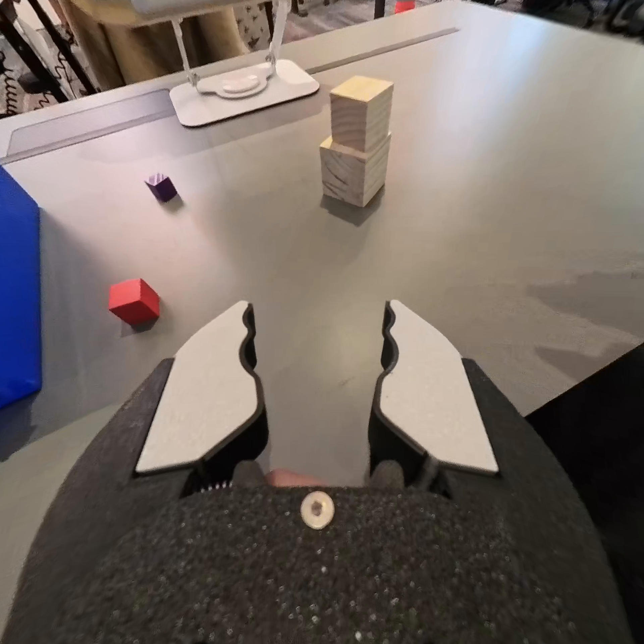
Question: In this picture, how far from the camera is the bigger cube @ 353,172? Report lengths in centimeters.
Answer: 25.6cm

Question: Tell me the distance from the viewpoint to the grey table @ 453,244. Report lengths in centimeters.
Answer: 24.6cm

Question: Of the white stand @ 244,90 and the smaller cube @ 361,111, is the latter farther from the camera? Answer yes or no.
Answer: no

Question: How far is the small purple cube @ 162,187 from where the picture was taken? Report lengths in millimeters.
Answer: 301mm

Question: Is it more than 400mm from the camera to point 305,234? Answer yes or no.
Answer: no

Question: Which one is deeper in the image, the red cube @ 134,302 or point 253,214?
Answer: point 253,214

